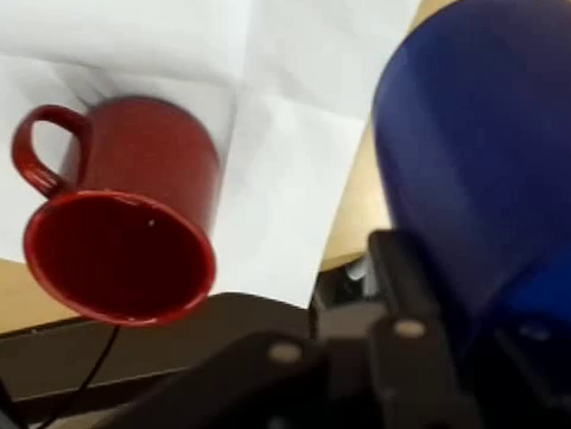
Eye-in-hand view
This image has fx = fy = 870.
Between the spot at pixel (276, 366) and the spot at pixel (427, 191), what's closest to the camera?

the spot at pixel (276, 366)

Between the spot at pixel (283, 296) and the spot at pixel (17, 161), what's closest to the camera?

the spot at pixel (17, 161)

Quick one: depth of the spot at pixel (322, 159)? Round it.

18 in

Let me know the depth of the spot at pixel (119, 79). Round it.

17 in

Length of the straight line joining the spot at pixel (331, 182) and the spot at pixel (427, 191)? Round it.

12 in

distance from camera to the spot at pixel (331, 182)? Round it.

18 in

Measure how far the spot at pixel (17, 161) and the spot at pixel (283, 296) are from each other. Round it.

8 in

